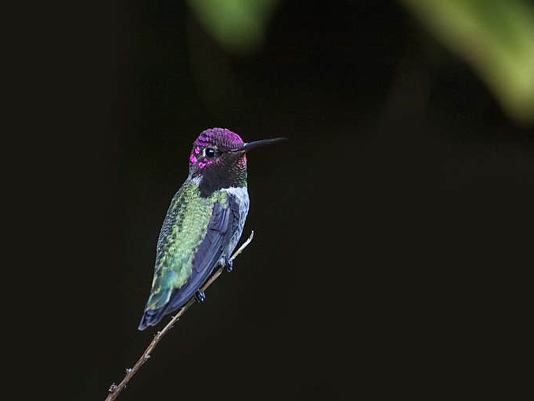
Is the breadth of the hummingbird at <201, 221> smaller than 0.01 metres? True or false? False.
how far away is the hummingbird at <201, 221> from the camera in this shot Roughly 43.3 centimetres.
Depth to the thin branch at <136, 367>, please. Roughly 38.7 centimetres.
